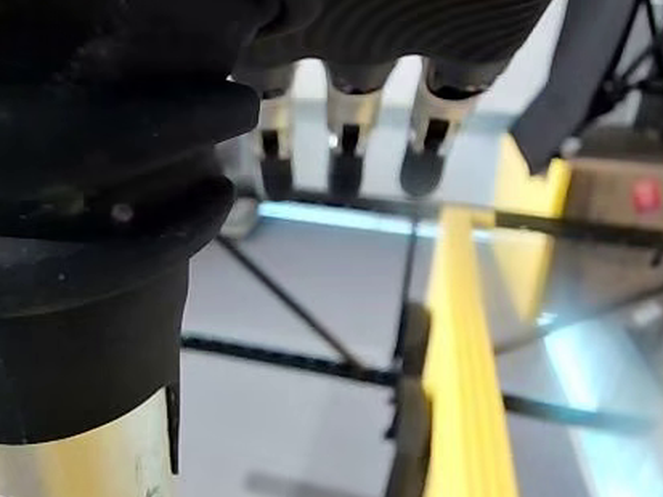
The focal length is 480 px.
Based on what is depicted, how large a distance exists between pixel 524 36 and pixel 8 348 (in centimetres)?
9.8

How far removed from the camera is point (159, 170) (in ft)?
0.20

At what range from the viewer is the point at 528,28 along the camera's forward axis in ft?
0.29

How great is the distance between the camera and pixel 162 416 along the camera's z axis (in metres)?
0.08

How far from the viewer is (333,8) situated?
0.261 feet

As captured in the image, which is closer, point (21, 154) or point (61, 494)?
point (21, 154)

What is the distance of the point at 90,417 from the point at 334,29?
0.07m

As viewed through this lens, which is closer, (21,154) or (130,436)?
(21,154)

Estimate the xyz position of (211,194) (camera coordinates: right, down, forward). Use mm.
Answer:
(-17, -8, 69)

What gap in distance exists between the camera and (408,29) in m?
0.09

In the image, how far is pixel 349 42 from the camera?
89mm

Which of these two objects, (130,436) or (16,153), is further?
(130,436)

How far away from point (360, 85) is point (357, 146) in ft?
0.13

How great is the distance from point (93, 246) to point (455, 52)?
7.3cm

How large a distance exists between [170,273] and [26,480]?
0.04 m

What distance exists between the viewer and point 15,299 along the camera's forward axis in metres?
0.05

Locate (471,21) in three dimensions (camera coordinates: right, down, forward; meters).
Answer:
(0.023, -0.038, 0.083)

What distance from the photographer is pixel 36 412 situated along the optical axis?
6.4 cm

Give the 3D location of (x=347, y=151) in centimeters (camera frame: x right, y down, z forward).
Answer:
(0.5, -3.1, 15.5)

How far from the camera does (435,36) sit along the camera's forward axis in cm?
8.7

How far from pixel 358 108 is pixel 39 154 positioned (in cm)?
9.9
